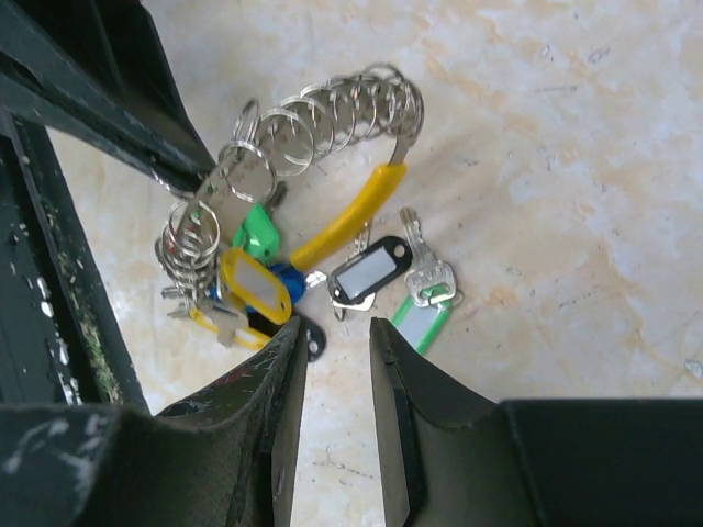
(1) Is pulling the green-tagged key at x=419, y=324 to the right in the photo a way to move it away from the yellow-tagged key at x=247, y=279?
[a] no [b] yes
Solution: b
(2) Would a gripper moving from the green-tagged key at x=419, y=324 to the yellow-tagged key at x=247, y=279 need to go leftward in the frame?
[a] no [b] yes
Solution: b
